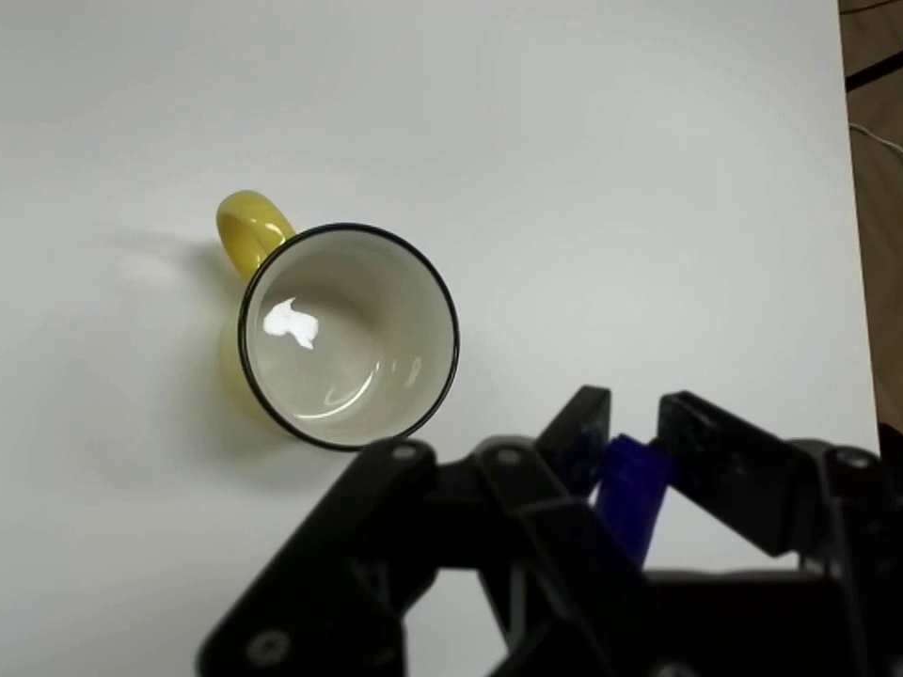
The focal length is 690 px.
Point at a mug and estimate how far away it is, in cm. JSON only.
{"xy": [340, 332], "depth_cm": 37.1}
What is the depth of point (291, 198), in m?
0.370
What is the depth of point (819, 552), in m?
0.092
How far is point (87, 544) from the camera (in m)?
0.305
